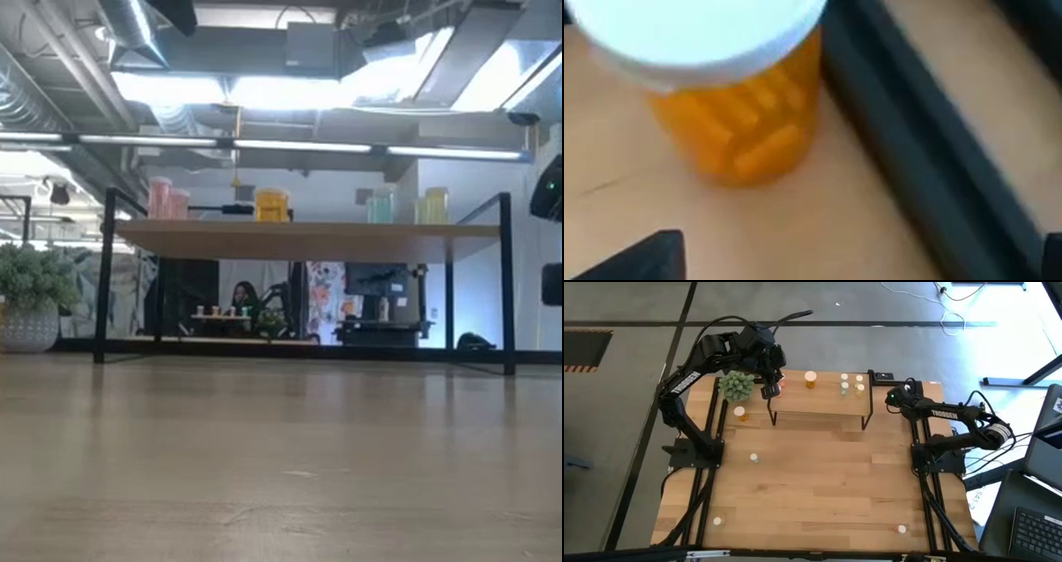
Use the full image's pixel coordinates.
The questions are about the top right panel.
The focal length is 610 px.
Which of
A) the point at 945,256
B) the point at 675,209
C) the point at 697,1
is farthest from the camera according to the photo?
the point at 675,209

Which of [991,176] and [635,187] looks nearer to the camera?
[991,176]

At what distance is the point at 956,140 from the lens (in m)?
0.135

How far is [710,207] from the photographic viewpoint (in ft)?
0.497

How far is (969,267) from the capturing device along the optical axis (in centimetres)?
12.5

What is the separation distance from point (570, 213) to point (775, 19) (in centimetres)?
8.9

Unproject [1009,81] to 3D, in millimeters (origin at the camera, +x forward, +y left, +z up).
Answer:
(164, -53, 16)

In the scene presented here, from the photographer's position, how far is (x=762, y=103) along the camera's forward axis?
113 millimetres

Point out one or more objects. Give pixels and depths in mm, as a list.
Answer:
- orange bottle (710, 12): 95 mm

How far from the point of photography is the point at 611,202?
0.153m

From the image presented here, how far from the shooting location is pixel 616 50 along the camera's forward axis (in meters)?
0.093

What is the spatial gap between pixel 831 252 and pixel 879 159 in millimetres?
27

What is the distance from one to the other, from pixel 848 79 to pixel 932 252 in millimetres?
46

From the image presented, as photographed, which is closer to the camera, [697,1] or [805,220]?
[697,1]

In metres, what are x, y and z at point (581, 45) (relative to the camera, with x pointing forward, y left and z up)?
(0.173, 0.066, 0.027)

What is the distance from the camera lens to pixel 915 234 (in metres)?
0.147

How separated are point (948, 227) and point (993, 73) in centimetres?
5.5

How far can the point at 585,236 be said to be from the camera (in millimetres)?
150
